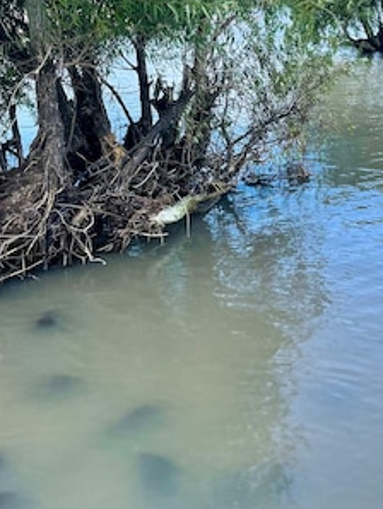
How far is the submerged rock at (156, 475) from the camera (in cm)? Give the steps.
Edge pixels: (138, 472), (179, 472)
Actual span ≈ 29.1 cm
Span in the image = 179 - 138 = 41 px
Focal length ≈ 790 px
Depth = focal length · actual span / span in the image = 790 · 29.1 / 41 = 560.7 cm
